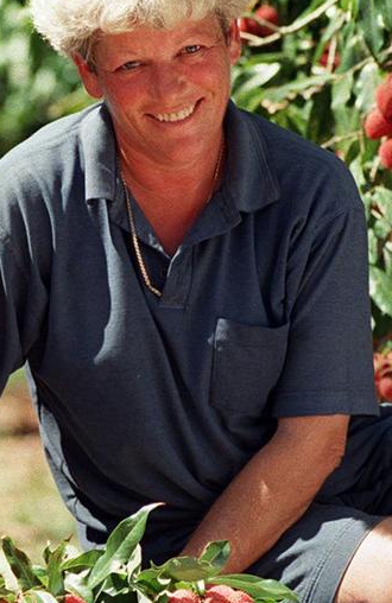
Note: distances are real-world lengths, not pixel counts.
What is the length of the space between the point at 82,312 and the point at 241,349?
0.32 m

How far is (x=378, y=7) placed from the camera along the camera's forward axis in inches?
290

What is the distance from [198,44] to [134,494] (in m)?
0.92

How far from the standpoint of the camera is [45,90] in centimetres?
1357

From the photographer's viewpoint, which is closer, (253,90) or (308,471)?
(308,471)

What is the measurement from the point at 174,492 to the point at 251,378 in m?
0.28

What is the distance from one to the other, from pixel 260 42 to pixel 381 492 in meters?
1.90

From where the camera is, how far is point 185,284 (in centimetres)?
670

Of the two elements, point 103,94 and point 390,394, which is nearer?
point 103,94

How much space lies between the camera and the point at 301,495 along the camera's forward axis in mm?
6611

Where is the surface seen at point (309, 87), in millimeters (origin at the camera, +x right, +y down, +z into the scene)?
(273, -516, 8295)

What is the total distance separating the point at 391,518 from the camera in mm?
6505

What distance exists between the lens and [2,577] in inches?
225

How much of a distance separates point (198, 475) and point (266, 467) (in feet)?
0.72

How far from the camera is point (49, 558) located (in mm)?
5722

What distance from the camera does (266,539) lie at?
656cm

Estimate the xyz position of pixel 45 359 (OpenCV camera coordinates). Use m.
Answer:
(-0.30, 0.11, 6.79)

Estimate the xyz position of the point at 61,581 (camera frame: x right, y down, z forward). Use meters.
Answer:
(-0.22, 0.47, 5.73)

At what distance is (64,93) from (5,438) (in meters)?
11.8

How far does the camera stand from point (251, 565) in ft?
21.7
